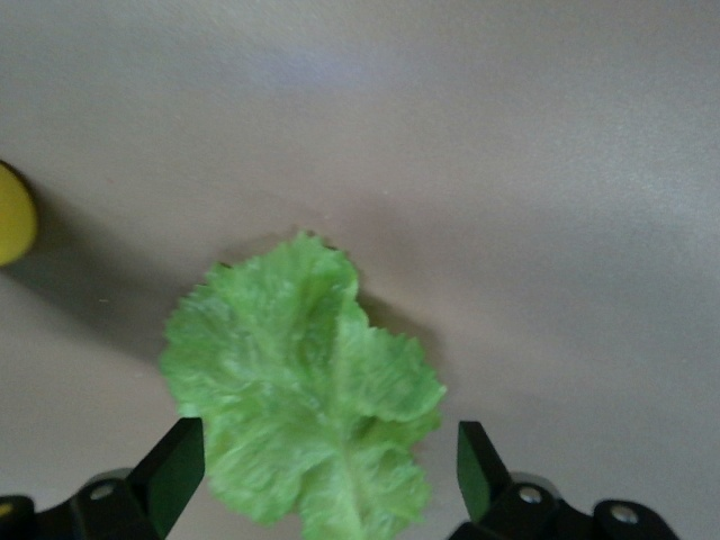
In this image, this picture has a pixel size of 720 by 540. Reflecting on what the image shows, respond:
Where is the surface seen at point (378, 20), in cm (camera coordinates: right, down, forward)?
(0.5, -8.6, 14.8)

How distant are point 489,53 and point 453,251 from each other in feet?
0.235

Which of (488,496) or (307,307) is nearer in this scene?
(488,496)

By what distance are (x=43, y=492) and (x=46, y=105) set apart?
0.204m

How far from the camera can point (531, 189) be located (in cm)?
16.3

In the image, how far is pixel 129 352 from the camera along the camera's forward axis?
20.1 cm

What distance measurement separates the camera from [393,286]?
18.0cm

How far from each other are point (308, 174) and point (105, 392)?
0.148 m

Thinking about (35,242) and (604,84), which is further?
(35,242)

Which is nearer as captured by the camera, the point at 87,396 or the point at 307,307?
the point at 307,307

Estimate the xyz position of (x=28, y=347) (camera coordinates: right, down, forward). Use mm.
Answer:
(-158, 36, 204)

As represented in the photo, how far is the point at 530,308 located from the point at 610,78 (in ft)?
0.291

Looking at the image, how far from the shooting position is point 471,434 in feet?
0.440

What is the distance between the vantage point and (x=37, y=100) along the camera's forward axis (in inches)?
6.53

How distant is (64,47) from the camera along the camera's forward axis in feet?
0.521

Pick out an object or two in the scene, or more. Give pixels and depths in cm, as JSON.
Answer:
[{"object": "crinkly green lettuce leaf", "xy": [303, 388], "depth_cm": 18.3}]

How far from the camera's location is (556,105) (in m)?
0.153

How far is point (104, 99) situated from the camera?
0.538 ft
